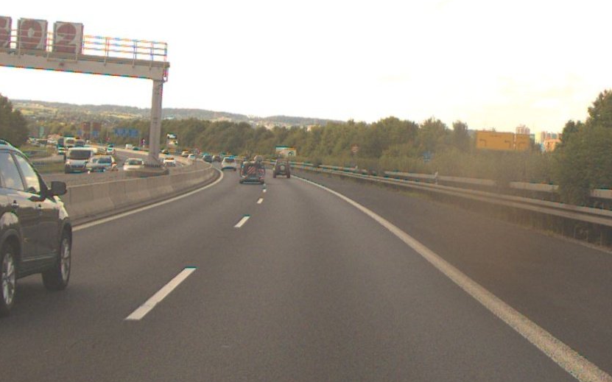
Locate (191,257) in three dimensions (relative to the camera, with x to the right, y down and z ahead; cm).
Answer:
(-190, 106, 1999)

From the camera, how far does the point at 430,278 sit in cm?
1663

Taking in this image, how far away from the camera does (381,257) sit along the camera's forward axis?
20401 mm

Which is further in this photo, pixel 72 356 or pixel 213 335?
pixel 213 335

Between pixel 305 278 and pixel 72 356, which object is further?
pixel 305 278

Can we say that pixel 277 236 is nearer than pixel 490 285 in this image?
No

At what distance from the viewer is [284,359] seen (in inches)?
375

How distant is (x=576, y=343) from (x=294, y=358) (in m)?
2.68

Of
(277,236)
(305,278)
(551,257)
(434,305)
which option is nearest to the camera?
(434,305)

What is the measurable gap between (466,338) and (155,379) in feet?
10.9

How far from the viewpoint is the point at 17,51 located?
63535mm

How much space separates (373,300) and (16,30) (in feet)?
177

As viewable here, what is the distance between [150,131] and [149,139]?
51 centimetres

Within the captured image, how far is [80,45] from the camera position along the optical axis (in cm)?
6463

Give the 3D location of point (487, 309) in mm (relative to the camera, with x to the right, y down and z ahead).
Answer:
(2019, 1256, 13148)

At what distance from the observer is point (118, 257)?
2004cm

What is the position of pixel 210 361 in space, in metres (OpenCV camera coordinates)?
(-0.75, 1.28, 9.47)

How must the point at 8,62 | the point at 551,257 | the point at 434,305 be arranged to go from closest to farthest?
the point at 434,305 < the point at 551,257 < the point at 8,62

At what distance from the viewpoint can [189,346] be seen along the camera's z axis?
10326 millimetres

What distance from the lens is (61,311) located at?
12.6 m

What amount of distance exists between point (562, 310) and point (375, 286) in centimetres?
300

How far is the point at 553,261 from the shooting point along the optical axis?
64.7 ft

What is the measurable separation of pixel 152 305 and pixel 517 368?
200 inches
